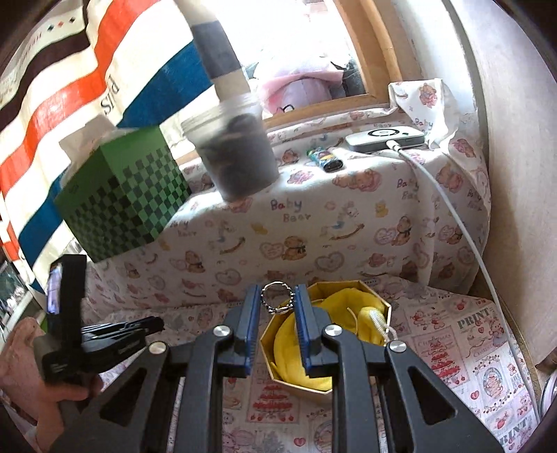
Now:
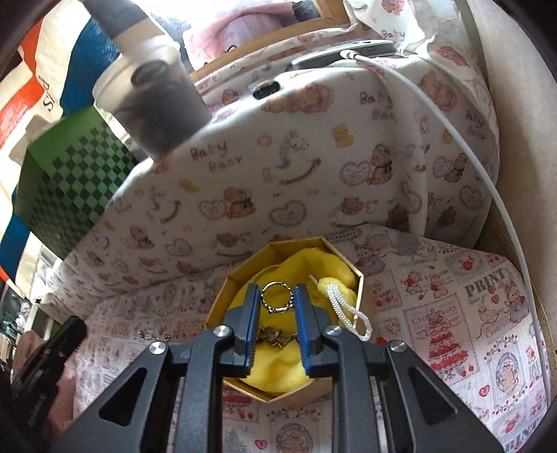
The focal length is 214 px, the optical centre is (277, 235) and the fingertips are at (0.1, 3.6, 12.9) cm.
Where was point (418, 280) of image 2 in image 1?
[423, 316]
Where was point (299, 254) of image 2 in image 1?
[342, 292]
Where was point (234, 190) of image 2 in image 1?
[294, 238]
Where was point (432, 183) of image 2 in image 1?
[437, 245]
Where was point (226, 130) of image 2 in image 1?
[303, 192]
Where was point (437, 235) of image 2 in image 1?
[438, 285]
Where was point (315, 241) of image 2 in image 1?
[354, 283]
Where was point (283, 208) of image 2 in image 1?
[327, 257]
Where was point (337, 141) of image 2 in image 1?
[377, 212]
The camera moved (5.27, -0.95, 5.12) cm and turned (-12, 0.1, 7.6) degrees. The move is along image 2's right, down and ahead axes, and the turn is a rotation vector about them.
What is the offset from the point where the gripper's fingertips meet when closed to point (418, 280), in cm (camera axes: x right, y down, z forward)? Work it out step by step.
Same point in image 1: (423, 316)
Lens distortion: too large to triangulate
Estimated depth ≈ 15.1 cm
Right of the camera ≈ 12.1 cm
Down from the camera ≈ 3.9 cm
Offset = (right, down, depth) − fingertips = (12.1, 3.9, 15.1) − (0.1, 3.6, 12.9) = (12.0, 0.3, 2.2) cm
Would the fingertips close on that exact spot? no
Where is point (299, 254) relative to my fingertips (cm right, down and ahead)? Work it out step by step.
Same point in image 1: (342, 292)
Lens distortion: too large to triangulate
Estimated depth ≈ 16.2 cm
Right of the camera = (x − centre x) × depth ÷ focal length = (299 − 277) × 16.2 ÷ 214 = 1.7 cm
Down from the camera = (y − centre y) × depth ÷ focal length = (254 − 235) × 16.2 ÷ 214 = 1.4 cm
Offset = (right, down, depth) − fingertips = (1.7, 1.4, 16.2) − (0.1, 3.6, 12.9) = (1.6, -2.2, 3.3) cm
Would the fingertips close on that exact spot? no
